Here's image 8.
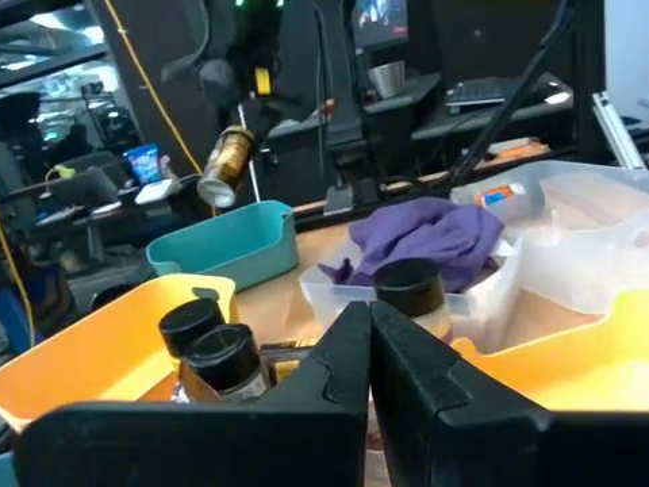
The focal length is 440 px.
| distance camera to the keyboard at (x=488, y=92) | 105.9 centimetres |
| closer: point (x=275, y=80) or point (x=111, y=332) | Point (x=111, y=332) |
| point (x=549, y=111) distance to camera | 92.4 centimetres |
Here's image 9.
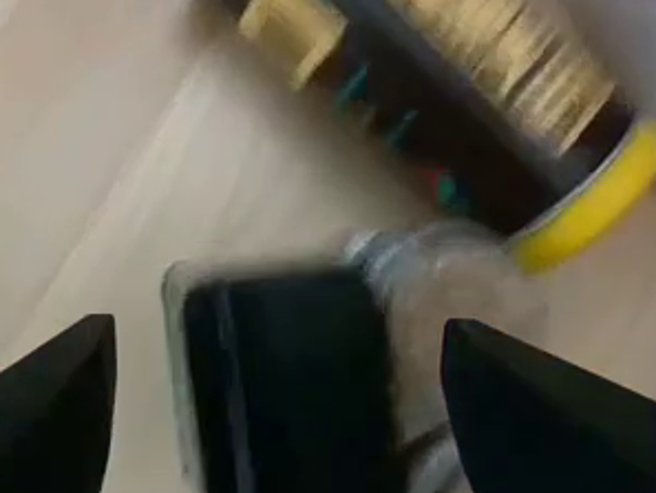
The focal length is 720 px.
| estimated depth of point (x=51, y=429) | 7.0 centimetres |
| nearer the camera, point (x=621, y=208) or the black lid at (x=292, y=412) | The black lid at (x=292, y=412) |
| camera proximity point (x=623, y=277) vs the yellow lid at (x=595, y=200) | The yellow lid at (x=595, y=200) |
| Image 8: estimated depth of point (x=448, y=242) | 40.0 centimetres |
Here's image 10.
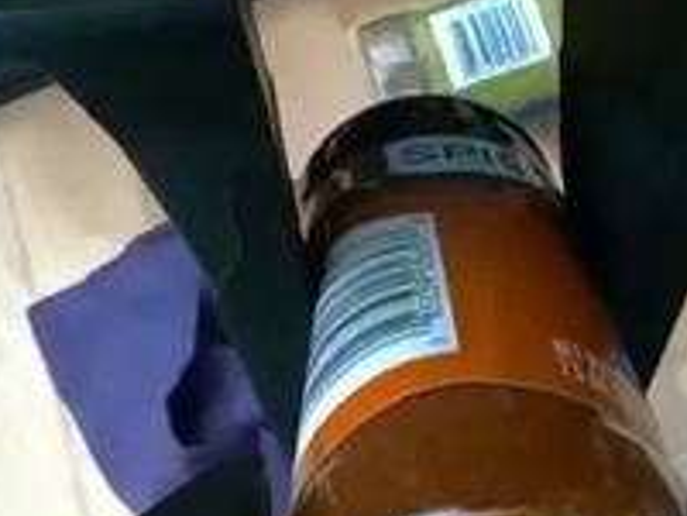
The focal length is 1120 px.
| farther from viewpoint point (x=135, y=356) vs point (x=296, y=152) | Point (x=296, y=152) |
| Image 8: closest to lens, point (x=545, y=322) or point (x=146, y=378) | Point (x=545, y=322) |
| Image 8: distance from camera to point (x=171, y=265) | 57.4 centimetres |
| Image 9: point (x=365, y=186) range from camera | 19.9 centimetres |
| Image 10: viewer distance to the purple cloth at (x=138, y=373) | 31.8 centimetres |
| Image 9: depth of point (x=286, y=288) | 12.8 centimetres |
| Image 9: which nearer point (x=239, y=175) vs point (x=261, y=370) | Point (x=261, y=370) |
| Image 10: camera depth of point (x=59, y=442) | 36.6 centimetres |
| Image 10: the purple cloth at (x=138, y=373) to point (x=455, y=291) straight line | 21.7 centimetres |
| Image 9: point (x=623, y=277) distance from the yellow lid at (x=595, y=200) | 6.4 centimetres |
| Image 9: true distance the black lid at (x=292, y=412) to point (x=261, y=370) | 0.9 centimetres |
